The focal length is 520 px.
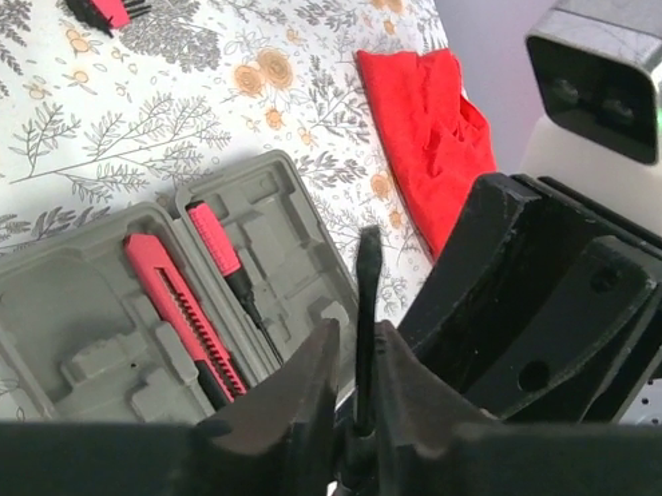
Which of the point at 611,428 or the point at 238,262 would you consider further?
the point at 238,262

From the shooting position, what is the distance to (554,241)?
15.8 cm

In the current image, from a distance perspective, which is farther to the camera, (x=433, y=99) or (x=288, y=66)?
(x=433, y=99)

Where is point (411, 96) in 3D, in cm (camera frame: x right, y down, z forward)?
(9.4, -17.6, 60.6)

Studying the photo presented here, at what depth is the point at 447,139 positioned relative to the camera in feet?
2.06

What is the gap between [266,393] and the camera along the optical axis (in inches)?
3.55

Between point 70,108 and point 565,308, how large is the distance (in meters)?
0.34

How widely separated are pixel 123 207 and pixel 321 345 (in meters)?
0.28

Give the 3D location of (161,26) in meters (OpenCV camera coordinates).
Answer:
(-0.132, -0.174, 0.420)

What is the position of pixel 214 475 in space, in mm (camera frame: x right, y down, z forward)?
(-9, 18, 41)

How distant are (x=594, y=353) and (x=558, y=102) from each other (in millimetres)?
77

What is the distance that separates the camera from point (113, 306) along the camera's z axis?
1.088ft

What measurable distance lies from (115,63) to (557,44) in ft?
1.10

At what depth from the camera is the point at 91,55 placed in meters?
0.37

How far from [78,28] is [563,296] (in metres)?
0.37

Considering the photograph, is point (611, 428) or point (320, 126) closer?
point (611, 428)

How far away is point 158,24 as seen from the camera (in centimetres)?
41.8

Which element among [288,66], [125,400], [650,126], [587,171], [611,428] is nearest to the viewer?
[611,428]

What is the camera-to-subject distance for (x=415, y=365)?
4.06 inches

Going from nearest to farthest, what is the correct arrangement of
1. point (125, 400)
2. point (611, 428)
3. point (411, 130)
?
point (611, 428)
point (125, 400)
point (411, 130)

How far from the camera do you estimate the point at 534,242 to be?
0.535 ft

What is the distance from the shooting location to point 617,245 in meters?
0.14

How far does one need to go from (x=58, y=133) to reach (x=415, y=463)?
0.36m
